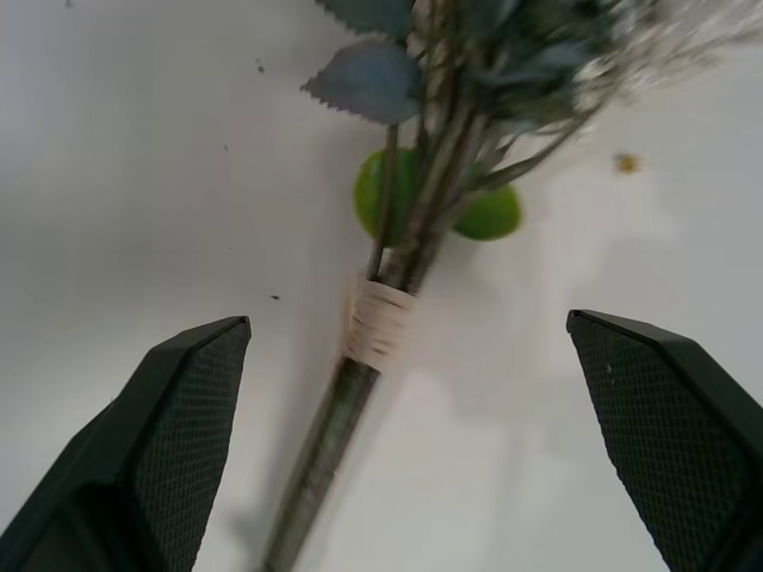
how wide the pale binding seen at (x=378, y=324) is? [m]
0.018
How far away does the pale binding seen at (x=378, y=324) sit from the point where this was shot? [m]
0.133
